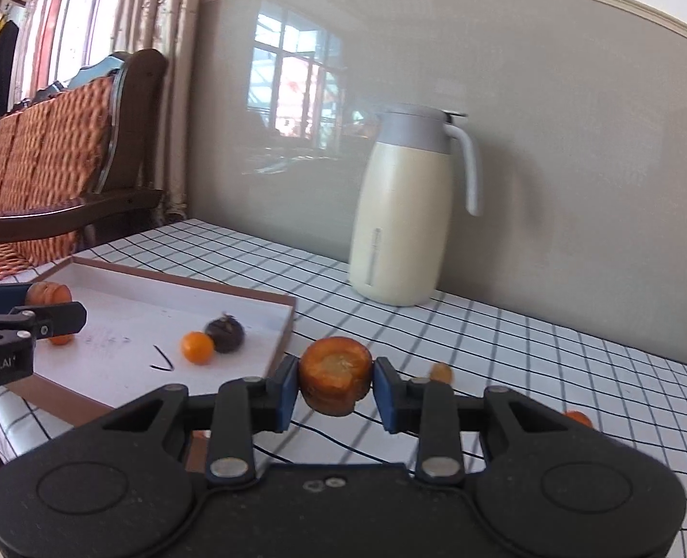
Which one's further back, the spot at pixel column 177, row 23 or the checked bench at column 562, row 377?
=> The spot at pixel column 177, row 23.
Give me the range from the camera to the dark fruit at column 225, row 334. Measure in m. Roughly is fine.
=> Roughly 0.35 m.
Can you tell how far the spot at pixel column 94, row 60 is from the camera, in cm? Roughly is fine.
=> Roughly 107 cm.
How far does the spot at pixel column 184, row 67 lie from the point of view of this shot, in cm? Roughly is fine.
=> Roughly 68 cm.
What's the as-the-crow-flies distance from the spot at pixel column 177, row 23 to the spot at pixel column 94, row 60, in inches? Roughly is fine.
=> Roughly 35 in.
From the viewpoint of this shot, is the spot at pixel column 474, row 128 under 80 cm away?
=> Yes.
